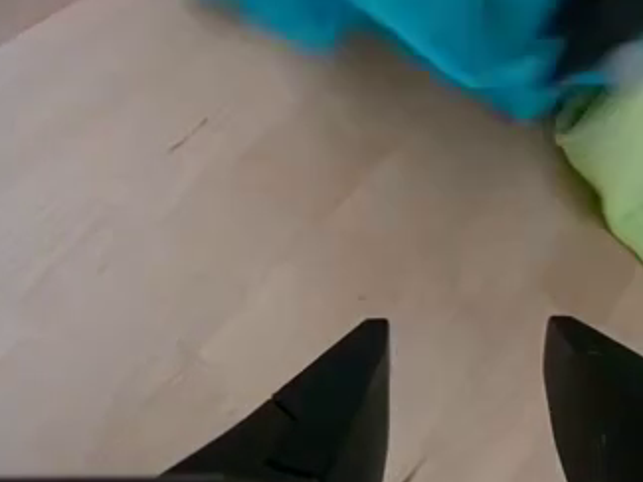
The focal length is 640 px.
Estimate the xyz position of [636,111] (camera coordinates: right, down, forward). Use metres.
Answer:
(0.178, -0.073, 0.342)

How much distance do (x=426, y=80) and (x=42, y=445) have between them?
0.239 m

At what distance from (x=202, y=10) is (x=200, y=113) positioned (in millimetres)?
54

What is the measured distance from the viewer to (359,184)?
0.989 ft

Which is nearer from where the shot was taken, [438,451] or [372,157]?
[438,451]

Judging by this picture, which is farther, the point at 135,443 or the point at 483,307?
the point at 483,307

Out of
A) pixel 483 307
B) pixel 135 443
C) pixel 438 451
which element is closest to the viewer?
pixel 135 443

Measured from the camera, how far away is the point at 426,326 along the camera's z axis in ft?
0.943

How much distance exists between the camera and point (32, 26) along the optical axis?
0.279m

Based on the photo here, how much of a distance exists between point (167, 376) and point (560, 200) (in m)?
0.220

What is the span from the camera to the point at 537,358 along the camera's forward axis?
11.80 inches

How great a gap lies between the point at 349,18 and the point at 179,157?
0.118 m

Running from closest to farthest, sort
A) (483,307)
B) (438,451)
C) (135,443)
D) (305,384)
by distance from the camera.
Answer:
1. (305,384)
2. (135,443)
3. (438,451)
4. (483,307)

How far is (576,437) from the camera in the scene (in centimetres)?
8.6

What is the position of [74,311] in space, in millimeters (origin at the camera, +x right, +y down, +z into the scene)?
(-89, 26, 248)

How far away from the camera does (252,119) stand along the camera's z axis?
296 millimetres

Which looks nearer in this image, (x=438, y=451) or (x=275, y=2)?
(x=438, y=451)

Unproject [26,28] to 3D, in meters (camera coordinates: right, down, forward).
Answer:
(-0.119, -0.087, 0.278)

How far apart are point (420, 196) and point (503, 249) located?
5.1 centimetres

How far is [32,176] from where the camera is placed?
259 millimetres

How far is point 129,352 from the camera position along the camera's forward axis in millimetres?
248

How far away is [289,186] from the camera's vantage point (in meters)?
0.290

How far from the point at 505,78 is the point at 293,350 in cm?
13.9
